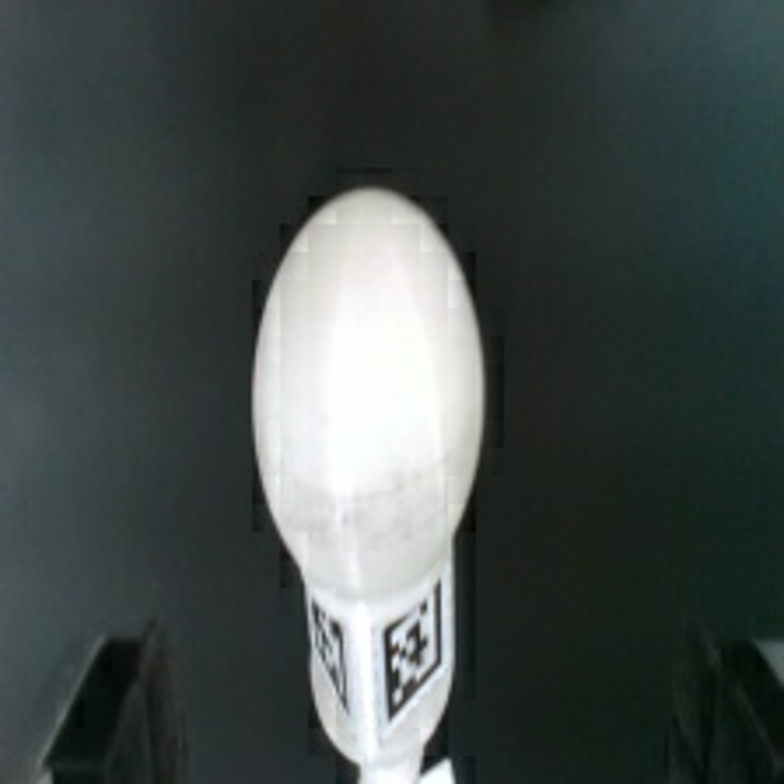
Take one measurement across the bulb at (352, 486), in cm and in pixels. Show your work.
Actual span ≈ 5.1 cm
Endpoints: (264, 486), (470, 486)
Span in the image = 470 - 264 = 206 px
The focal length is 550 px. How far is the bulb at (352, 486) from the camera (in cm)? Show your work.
Depth = focal length · actual span / span in the image = 550 · 5.1 / 206 = 13.6 cm
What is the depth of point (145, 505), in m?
0.17
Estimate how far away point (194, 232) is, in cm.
15.8
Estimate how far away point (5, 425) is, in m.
0.15
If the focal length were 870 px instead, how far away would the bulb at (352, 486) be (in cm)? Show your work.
Depth = focal length · actual span / span in the image = 870 · 5.1 / 206 = 21.5 cm
